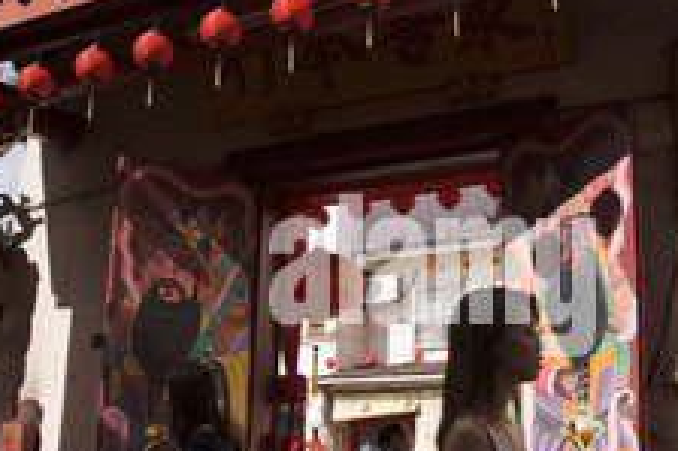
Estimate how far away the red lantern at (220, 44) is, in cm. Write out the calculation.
Opposite edges: (202, 18), (221, 87)
Physical size ≈ 34.4 cm
Size in the image = √((221 - 202)² + (87 - 18)²) = 72 px
Focal length ≈ 910 px
Distance from the camera = focal length · physical size / size in the image = 910 · 34.4 / 72 = 434.8 cm
